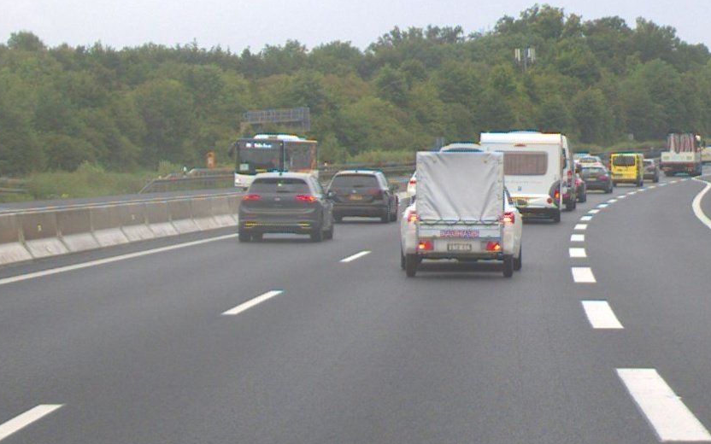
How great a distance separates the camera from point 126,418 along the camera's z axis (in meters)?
18.1

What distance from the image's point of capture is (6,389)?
795 inches

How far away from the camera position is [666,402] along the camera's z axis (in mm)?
19226

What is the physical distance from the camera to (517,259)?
40825 mm

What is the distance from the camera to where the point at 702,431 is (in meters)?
17.0

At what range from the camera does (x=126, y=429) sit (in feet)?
56.7

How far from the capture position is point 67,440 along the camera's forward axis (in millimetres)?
16723

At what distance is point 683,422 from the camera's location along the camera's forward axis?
698 inches

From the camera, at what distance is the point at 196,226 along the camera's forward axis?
209 feet
